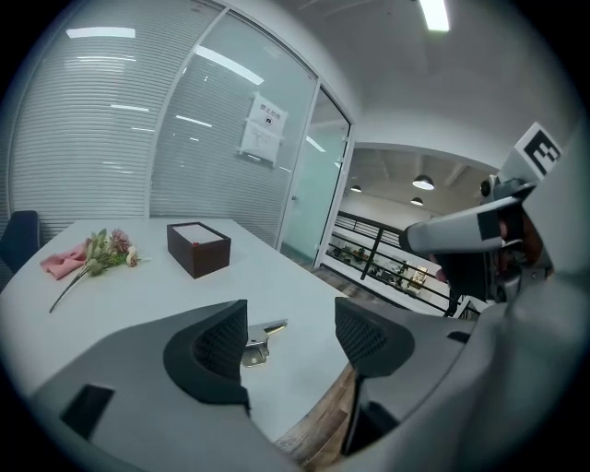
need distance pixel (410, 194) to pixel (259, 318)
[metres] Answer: 4.29
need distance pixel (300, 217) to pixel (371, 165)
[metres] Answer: 2.81
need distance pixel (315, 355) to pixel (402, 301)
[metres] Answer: 2.23
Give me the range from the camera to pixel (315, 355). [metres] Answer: 0.22
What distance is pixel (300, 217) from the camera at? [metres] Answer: 2.47
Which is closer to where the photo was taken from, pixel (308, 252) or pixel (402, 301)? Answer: pixel (402, 301)
